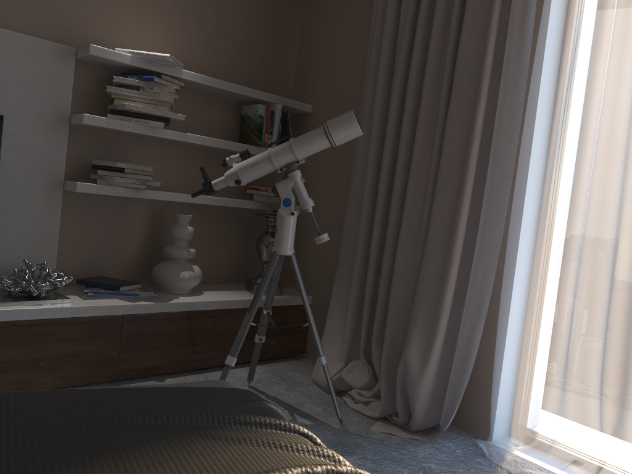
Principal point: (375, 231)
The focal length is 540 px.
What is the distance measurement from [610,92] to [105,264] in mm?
2611

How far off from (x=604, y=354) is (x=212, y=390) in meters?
1.52

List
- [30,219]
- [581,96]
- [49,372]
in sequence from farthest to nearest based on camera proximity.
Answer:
1. [30,219]
2. [49,372]
3. [581,96]

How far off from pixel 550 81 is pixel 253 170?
1323 millimetres

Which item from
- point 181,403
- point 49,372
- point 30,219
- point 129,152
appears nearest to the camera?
point 181,403

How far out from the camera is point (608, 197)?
208cm

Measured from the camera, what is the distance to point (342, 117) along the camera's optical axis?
2343 millimetres

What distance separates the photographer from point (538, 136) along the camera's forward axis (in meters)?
2.30

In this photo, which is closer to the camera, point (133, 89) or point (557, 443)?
point (557, 443)

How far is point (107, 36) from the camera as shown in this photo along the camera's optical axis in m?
2.81

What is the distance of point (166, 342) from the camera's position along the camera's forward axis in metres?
2.76

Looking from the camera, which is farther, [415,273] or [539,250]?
[415,273]

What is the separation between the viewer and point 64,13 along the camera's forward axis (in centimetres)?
266

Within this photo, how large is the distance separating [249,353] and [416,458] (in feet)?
4.26

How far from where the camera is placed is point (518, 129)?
230 cm

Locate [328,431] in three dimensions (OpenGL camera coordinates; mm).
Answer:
(-209, -869, -2366)

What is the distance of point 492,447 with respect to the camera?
7.64ft

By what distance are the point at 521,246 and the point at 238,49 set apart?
2133mm

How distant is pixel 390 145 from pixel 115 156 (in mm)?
1478

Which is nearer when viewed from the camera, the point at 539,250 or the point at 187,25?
the point at 539,250

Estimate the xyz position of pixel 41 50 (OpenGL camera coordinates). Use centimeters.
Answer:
(-158, 86, -257)

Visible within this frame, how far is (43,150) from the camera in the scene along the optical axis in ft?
8.63

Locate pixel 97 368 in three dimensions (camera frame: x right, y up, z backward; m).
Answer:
(-1.30, -0.64, -2.54)
